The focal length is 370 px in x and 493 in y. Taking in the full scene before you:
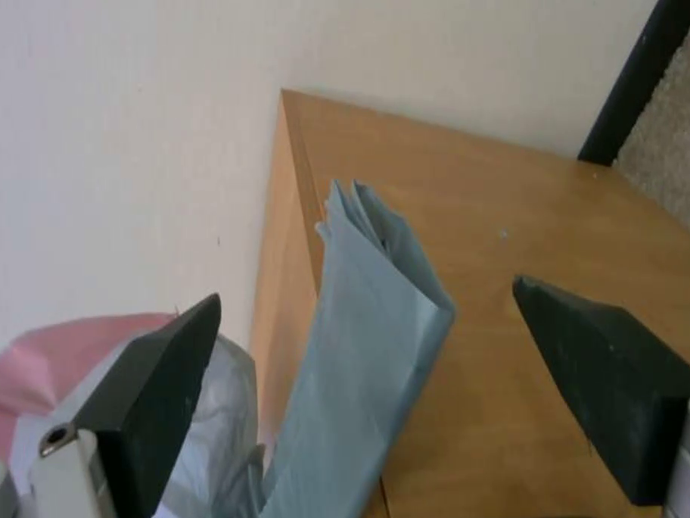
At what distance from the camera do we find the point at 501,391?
184 mm

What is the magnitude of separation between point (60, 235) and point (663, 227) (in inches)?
24.60

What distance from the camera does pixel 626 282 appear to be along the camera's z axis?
0.30 metres

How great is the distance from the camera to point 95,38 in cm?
28.8

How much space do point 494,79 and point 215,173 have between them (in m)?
0.30

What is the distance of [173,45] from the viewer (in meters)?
0.30

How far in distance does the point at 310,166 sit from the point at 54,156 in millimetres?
238

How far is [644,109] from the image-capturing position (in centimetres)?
45.6

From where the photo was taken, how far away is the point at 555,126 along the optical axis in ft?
1.47

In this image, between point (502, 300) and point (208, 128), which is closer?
point (502, 300)

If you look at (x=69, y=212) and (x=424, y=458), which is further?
(x=69, y=212)

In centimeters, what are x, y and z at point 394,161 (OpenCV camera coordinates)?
(4.3, -6.3, 31.7)

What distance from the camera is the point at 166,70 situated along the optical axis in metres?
0.31

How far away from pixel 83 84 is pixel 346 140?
0.22 metres

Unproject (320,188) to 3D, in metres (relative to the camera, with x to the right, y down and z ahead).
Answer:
(-0.017, -0.038, 0.261)

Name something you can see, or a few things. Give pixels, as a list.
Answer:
- folded strip [368,365]

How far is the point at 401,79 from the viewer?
0.37 meters

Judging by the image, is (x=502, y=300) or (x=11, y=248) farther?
(x=11, y=248)
